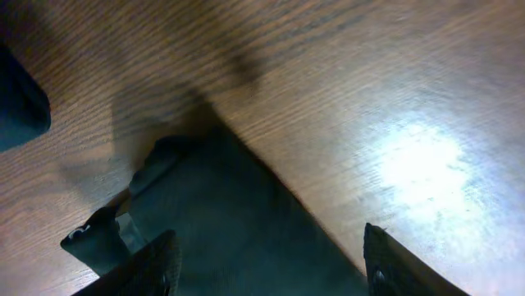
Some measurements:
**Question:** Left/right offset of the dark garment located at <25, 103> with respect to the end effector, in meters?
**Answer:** 0.131 m to the left.

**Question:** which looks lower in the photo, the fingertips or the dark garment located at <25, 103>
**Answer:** The fingertips.

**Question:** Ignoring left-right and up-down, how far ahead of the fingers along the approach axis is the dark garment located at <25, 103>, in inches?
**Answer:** 2.8 in.

